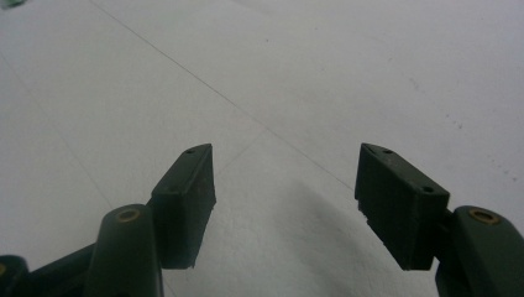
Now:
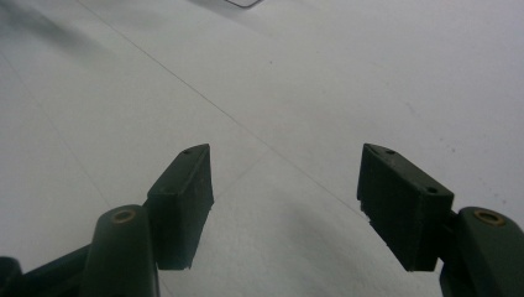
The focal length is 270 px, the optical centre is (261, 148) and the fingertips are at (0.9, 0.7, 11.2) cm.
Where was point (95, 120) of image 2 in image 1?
[85, 103]
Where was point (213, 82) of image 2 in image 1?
[206, 62]
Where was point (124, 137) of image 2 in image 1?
[115, 121]
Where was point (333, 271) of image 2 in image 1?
[332, 253]
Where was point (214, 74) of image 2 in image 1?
[208, 54]
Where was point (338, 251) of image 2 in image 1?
[337, 233]
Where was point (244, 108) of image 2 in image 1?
[238, 88]
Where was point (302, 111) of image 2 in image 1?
[299, 90]
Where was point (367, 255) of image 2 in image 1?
[368, 236]
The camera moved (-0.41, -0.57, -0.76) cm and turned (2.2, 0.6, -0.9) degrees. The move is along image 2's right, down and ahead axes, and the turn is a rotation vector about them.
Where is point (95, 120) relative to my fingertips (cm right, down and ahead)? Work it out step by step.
Same point in image 1: (85, 103)
Lens distortion: small
With the camera's turn undone = (85, 103) rotated by (-2.2, -0.6, 0.9) degrees = (83, 111)
Shift in x = 83 - 95 = -12 px
Pixels from centre = 83 - 261 = -178 px
Depth = (focal length * move right - pixels from centre * move ahead) / shift = (270 * (-0.41) - (-178) * (-0.76)) / (-12) = (-110.7 - 135.28) / (-12) = -245.98 / (-12) = 20.5 cm
Right of the camera: about -12.8 cm
Down from the camera: about -2.2 cm
From the fingertips = (right, down, depth) - fingertips = (-12.8, -2.2, 20.5) - (0.9, 0.7, 11.2) = (-13.7, -2.9, 9.3) cm
If I closed now, would that point be between the fingertips? no
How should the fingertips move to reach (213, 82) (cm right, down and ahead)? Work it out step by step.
Same point in image 1: (206, 62)
Lens distortion: small
With the camera's turn undone = (206, 62) rotated by (-2.2, -0.6, 0.9) degrees = (205, 72)
Shift in y = 72 - 82 = -10 px
Pixels from centre = 72 - 148 = -76 px
Depth = (focal length * move down - pixels from centre * move ahead) / shift = (270 * (-0.57) - (-76) * (-0.76)) / (-10) = (-153.9 - 57.76) / (-10) = -211.66 / (-10) = 21.2 cm
Right of the camera = (x - centre x) * depth / focal length = (213 - 261) * 21.2 / 270 = -3.8 cm
Down from the camera = (y - centre y) * depth / focal length = (82 - 148) * 21.2 / 270 = -5.2 cm
From the fingertips = (right, down, depth) - fingertips = (-3.8, -5.2, 21.2) - (0.9, 0.7, 11.2) = (-4.7, -5.9, 10.0) cm
If I closed now, would that point be between the fingertips? no
